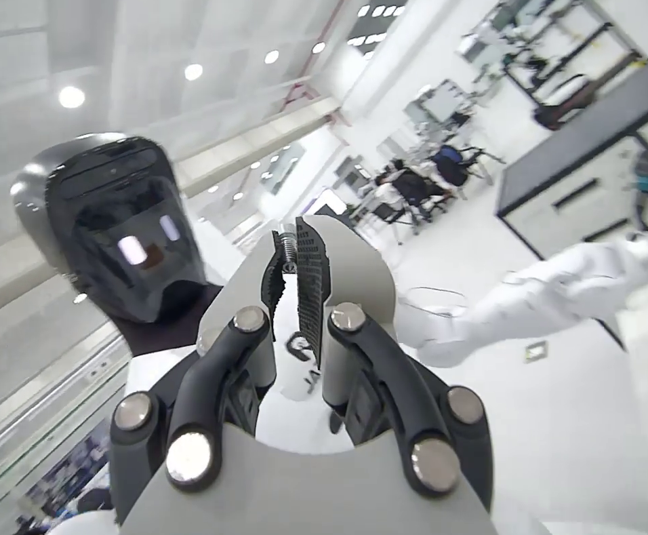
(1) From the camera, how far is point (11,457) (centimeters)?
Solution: 425.7cm
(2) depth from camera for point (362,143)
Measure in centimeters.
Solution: 561.1cm
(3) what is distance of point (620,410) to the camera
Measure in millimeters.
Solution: 1036mm
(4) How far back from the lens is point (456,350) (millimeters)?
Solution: 640mm
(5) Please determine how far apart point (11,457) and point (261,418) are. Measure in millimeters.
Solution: 6299mm
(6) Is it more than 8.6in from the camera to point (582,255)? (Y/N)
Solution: Y
